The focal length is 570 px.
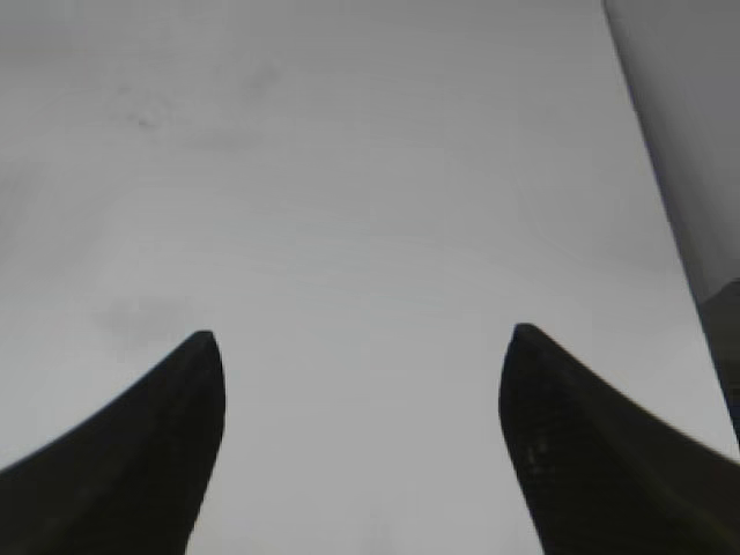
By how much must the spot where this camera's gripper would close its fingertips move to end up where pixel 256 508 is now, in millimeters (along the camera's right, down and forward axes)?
(-59, 105, 175)

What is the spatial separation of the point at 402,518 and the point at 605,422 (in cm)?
24.9

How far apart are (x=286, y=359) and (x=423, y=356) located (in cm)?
8.5

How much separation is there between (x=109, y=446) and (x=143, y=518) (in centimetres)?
1.2

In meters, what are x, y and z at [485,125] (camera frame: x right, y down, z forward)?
(0.094, -0.109, 0.473)

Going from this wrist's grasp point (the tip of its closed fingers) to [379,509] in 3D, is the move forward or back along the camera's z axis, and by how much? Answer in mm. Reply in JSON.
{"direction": "forward", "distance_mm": 183}

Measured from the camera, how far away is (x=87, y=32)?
0.466 metres

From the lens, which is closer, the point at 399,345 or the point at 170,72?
the point at 399,345

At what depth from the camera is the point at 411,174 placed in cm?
43.4

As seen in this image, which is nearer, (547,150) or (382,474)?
(382,474)

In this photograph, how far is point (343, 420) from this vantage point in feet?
1.073

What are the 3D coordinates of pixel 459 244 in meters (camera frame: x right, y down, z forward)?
(0.062, -0.009, 0.405)

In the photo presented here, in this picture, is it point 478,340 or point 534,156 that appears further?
point 534,156

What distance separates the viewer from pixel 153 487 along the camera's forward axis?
0.273ft

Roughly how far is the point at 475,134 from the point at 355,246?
0.153m

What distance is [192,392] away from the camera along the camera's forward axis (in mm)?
100

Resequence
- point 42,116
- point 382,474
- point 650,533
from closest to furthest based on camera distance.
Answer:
1. point 650,533
2. point 382,474
3. point 42,116

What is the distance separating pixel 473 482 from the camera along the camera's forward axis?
0.319 meters

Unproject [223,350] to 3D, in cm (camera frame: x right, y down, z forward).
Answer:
(-8.9, 5.6, 33.9)

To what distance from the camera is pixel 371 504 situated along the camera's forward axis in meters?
0.305

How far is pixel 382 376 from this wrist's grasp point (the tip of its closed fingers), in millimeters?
228

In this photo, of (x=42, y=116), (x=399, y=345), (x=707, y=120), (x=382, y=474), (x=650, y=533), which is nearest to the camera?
(x=650, y=533)

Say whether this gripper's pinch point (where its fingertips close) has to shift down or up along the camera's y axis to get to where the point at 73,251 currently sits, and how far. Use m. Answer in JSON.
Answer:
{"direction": "up", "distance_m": 0.029}

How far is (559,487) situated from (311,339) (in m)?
0.266

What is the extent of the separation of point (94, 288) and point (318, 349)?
0.142 m

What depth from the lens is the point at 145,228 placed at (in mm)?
377

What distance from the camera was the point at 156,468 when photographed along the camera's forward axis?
0.278 feet
